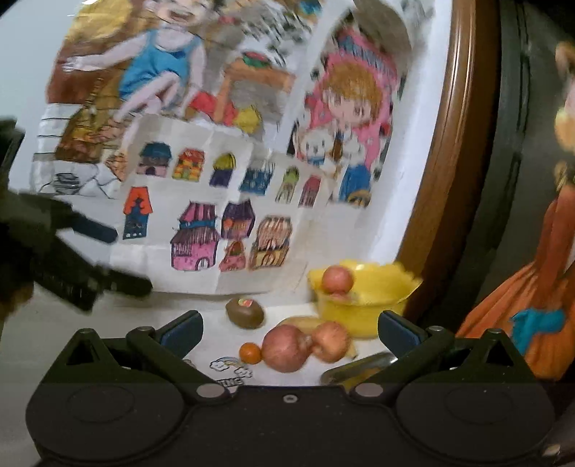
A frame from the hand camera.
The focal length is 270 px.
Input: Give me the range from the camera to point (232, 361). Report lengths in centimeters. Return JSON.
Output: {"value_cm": 34.6}
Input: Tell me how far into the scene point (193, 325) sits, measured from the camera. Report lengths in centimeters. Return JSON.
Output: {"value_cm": 11.4}
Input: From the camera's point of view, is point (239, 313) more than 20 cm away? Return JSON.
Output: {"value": true}
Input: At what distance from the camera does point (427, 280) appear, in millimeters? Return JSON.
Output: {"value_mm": 612}
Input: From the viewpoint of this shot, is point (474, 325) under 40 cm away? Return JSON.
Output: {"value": false}
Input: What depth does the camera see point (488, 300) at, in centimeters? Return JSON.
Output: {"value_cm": 64.4}
